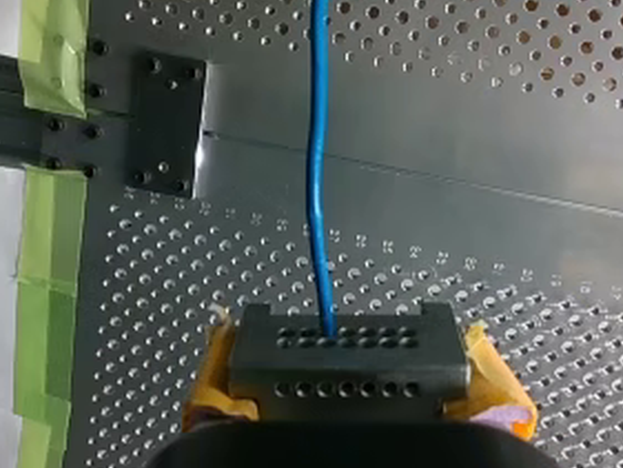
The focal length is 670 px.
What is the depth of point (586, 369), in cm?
48.0
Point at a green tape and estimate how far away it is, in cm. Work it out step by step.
Pixel: (63, 67)
Edge pixels: (21, 41), (85, 44)
Size in pixels = √((85 − 21)² + (44 − 41)²) = 64 px
Real size ≈ 4.7 cm
Distance from the camera = focal length × real size ÷ size in pixels = 670 × 4.7 ÷ 64 = 49.2 cm
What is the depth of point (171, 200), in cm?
50.3
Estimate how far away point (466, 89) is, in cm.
44.9
